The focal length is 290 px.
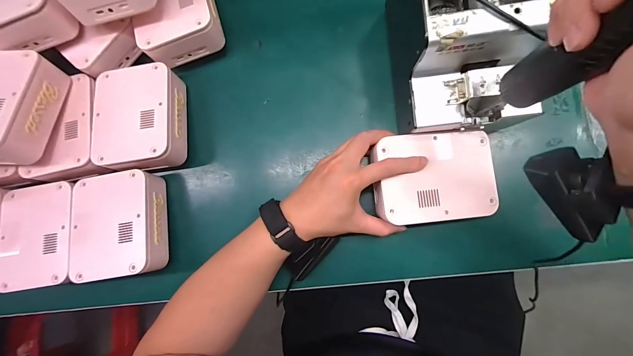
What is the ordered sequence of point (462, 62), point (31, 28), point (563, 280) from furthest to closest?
point (563, 280), point (31, 28), point (462, 62)

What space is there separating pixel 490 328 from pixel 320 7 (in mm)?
547

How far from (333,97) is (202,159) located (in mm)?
206

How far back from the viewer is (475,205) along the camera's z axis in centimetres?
31.2

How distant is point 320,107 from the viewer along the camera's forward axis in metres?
0.42

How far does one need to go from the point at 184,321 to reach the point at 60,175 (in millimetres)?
254

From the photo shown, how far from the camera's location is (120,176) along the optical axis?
35.8cm

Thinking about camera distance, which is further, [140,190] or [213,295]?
[140,190]

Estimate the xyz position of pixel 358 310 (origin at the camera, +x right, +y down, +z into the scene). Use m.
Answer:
(0.067, 0.211, 0.453)

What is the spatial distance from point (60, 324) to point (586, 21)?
149.3 centimetres

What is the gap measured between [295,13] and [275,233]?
31.1cm

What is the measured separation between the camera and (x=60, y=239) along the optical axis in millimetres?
350

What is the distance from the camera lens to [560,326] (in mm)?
1031

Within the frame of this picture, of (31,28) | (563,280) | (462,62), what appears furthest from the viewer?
(563,280)

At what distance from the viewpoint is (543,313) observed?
3.539 feet

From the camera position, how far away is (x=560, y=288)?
3.443 ft

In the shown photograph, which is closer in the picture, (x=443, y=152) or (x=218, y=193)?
(x=443, y=152)

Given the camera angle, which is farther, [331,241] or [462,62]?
[331,241]

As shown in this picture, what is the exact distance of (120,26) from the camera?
355 millimetres

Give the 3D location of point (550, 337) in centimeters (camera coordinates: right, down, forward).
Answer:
(85.8, 58.7, 104.9)

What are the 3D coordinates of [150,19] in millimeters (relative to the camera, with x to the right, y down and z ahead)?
(-207, -198, 356)

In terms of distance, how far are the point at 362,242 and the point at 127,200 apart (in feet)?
0.99

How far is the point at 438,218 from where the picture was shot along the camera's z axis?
0.31m
